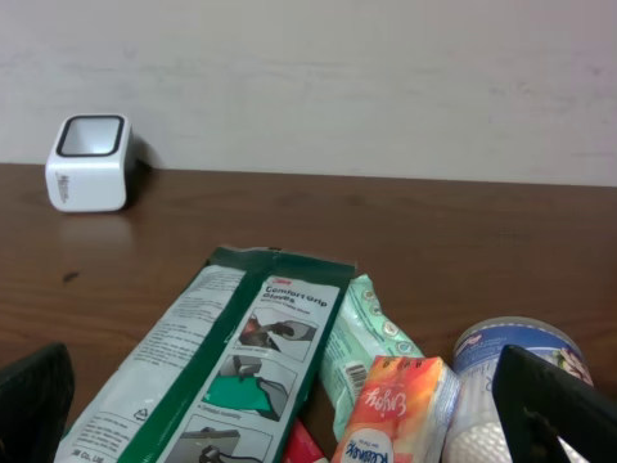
Looking at this photo, is the surface at (x=495, y=385) or the surface at (x=189, y=205) farther from where the picture was taken?
(a) the surface at (x=189, y=205)
(b) the surface at (x=495, y=385)
=> (a)
i need the depth for the surface at (x=508, y=40)
(a) 84.7 inches
(b) 21.2 inches
(c) 169.6 inches
(d) 42.3 inches
=> (b)
Less than 6 inches from the camera: is that where the surface at (x=208, y=421) is?
(a) No
(b) Yes
=> (a)
What's the depth of the surface at (x=423, y=35) in this frame?
(a) 216.8 inches
(b) 20.9 inches
(c) 99.4 inches
(d) 45.6 inches
=> (b)
dist the surface at (x=189, y=205) to the surface at (x=129, y=306)?
(a) 7.5 inches
(b) 4.8 inches
(c) 3.1 inches
(d) 2.0 inches
=> (a)
Depth of the surface at (x=129, y=306) from the viewer?
(a) 50.2 inches
(b) 13.9 inches
(c) 21.3 inches
(d) 32.7 inches
=> (b)
Depth to the surface at (x=356, y=180), please.
(a) 13.6 inches
(b) 23.9 inches
=> (b)
